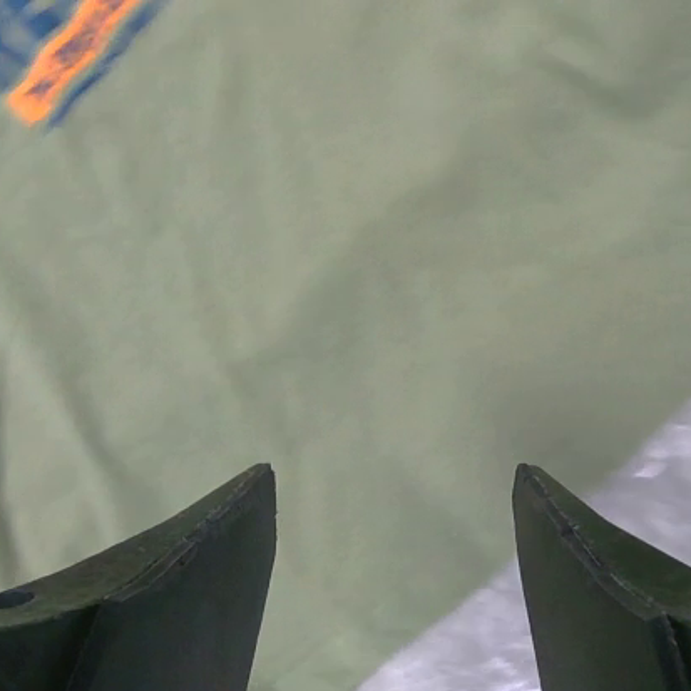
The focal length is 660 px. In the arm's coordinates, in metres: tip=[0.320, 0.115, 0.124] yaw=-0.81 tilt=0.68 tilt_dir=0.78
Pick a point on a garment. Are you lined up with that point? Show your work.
Garment: at (394, 251)
Where the gripper would land, going straight down: (412, 389)
Error right in the image: about -0.007 m
Error up in the image: about 0.052 m
Image right, in the arm's axes = (cos(yaw), sin(yaw)) = (cos(-0.81), sin(-0.81)) = (0.689, -0.724)
Image up, in the arm's axes = (-sin(yaw), cos(yaw)) = (0.724, 0.689)
Move = error right * image right + error up * image up = -0.007 * (0.689, -0.724) + 0.052 * (0.724, 0.689) = (0.033, 0.041) m
Goal = tip + move = (0.320, 0.115) + (0.033, 0.041) = (0.353, 0.156) m
Distance to move = sqrt(0.033^2 + 0.041^2) = 0.053 m
Lined up (within 0.02 m)? 0.053 >= 0.02, so no
